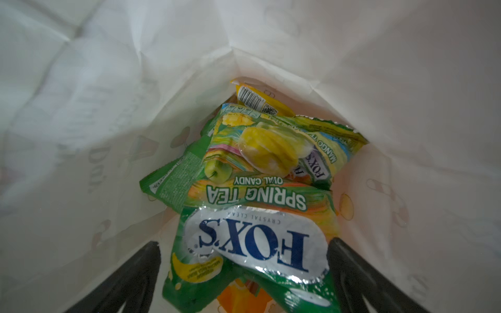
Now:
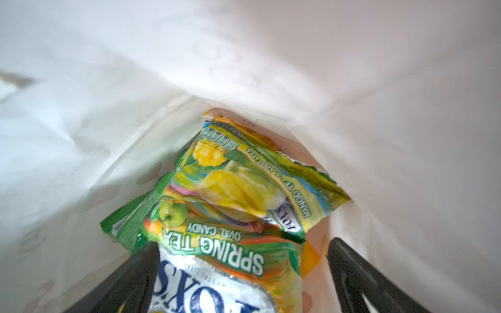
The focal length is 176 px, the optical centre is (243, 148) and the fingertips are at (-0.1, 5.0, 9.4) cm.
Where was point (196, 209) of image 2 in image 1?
[236, 167]
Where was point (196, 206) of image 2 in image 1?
[236, 165]
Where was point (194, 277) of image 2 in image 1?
[244, 221]
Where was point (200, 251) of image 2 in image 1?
[245, 200]
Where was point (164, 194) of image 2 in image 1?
[207, 155]
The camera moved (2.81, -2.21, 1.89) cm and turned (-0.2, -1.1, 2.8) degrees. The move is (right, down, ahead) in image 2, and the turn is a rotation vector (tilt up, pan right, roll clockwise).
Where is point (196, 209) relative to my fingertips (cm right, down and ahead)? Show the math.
In image 1: (236, 167)
Lens distortion: small
With the camera's turn undone = (236, 167) rotated by (0.2, 1.1, -2.8) degrees = (240, 167)
Shift in x = 240 - 196 = 44 px
Pixels from centre = 240 - 243 = -3 px
Depth = (focal length * move right - pixels from centre * move ahead) / shift = (176 * 2.81 - (-3) * 1.89) / 44 = (494.56 - (-5.67)) / 44 = 500.23 / 44 = 11.4 cm
Right of the camera ≈ -3.1 cm
Down from the camera ≈ 3.7 cm
From the fingertips = (right, down, depth) - fingertips = (-3.1, 3.7, 11.4) - (-0.1, 5.0, 9.4) = (-3.0, -1.3, 2.0) cm
Between the fingers? no
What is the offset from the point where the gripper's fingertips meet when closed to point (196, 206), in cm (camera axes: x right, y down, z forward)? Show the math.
In image 1: (236, 165)
Lens distortion: small
With the camera's turn undone = (236, 165) rotated by (0.2, 1.1, -2.8) degrees = (240, 165)
Shift in x = 240 - 196 = 44 px
Pixels from centre = 240 - 243 = -3 px
Depth = (focal length * move right - pixels from centre * move ahead) / shift = (176 * 2.81 - (-3) * 1.89) / 44 = (494.56 - (-5.67)) / 44 = 500.23 / 44 = 11.4 cm
Right of the camera ≈ -3.0 cm
Down from the camera ≈ 3.5 cm
From the fingertips = (right, down, depth) - fingertips = (-3.0, 3.5, 11.4) - (-0.1, 5.0, 9.4) = (-2.9, -1.5, 2.0) cm
Between the fingers? no
